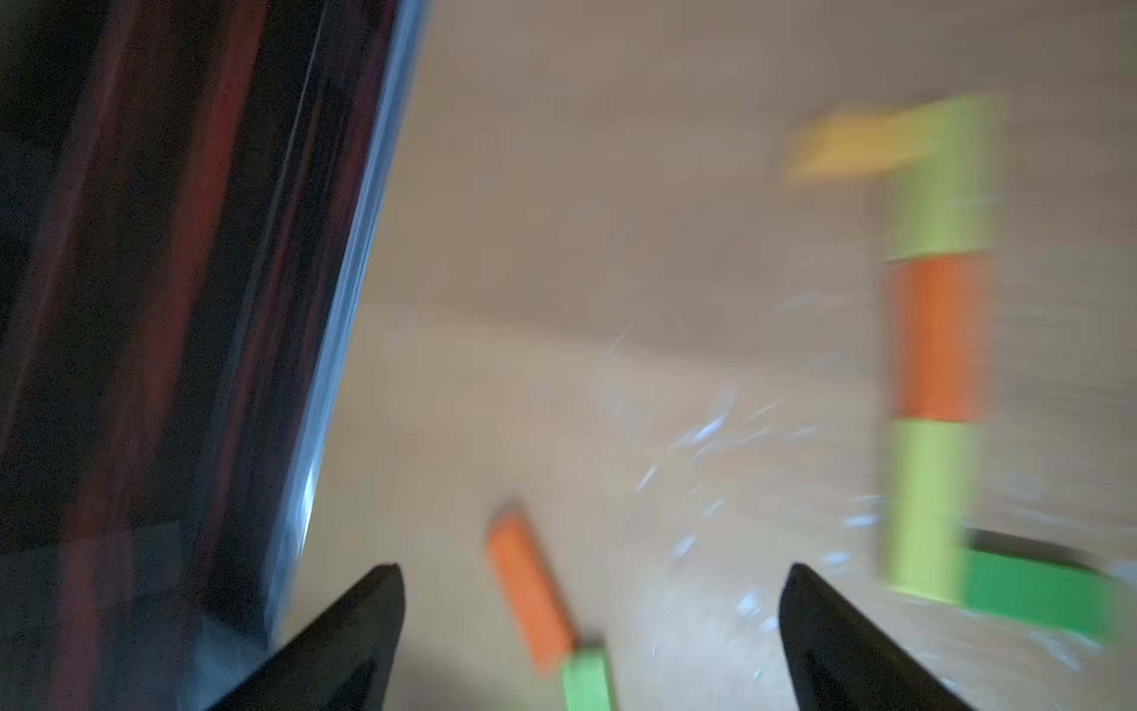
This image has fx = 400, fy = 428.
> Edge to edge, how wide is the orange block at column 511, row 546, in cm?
Somewhere near 3.1 cm.
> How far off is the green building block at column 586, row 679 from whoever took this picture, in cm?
That's 25.4 cm.
